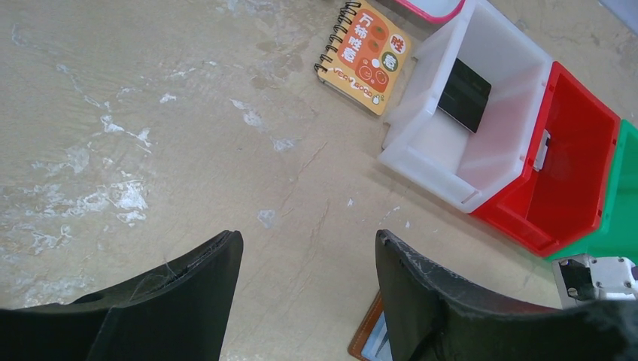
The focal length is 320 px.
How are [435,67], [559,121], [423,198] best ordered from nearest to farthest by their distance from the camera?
1. [435,67]
2. [423,198]
3. [559,121]

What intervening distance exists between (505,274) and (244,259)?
0.311m

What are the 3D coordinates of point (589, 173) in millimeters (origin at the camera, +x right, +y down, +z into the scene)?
(301, -12, 362)

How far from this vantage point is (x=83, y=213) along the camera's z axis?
0.804ft

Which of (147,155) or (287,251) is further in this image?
(287,251)

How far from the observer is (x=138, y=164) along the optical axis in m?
0.261

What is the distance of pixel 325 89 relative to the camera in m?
0.327

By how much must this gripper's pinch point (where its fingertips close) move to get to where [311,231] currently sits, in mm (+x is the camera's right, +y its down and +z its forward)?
(-4, 20, 159)

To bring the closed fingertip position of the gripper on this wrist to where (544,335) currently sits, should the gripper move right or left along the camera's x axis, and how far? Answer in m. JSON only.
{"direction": "right", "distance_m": 0.037}

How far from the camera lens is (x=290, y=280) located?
0.297m

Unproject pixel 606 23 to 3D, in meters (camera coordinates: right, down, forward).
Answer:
(0.452, -0.256, 0.512)

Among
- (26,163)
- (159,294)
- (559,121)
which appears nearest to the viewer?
(159,294)

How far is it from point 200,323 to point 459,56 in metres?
0.387

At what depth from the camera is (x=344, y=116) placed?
1.088 feet

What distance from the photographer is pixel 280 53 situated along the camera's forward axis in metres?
0.314

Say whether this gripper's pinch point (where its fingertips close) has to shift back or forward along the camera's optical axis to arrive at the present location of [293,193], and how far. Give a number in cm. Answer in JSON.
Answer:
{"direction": "forward", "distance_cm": 15.7}

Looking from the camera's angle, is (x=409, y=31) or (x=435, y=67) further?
(x=409, y=31)

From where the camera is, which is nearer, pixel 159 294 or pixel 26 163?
pixel 159 294

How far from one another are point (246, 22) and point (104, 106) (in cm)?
14.6

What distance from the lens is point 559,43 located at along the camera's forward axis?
46.7cm

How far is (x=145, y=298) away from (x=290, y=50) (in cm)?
29.3

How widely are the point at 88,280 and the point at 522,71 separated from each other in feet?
1.502

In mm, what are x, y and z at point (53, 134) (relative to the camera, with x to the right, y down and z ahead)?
(-206, -37, 243)

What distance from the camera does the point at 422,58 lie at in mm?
352

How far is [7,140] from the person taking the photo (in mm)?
233

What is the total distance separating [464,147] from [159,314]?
0.376 metres

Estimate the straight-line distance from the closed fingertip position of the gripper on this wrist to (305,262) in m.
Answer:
0.163
